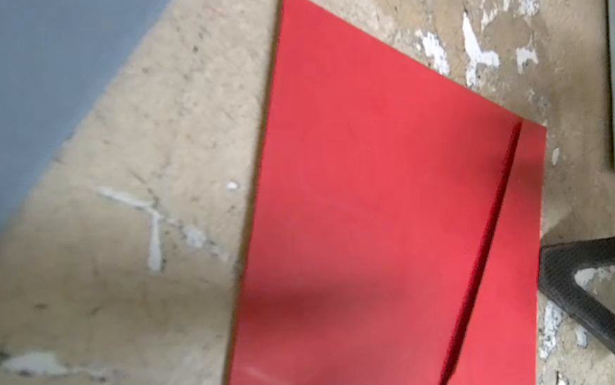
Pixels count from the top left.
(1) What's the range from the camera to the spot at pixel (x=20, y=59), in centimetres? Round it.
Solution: Approx. 9 cm
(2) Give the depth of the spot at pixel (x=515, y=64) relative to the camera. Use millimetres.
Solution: Approx. 162 mm
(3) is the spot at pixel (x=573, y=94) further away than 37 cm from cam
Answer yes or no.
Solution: No
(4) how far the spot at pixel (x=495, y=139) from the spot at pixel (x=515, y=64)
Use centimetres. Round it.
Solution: Approx. 3 cm
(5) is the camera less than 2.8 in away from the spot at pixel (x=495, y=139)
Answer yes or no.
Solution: No
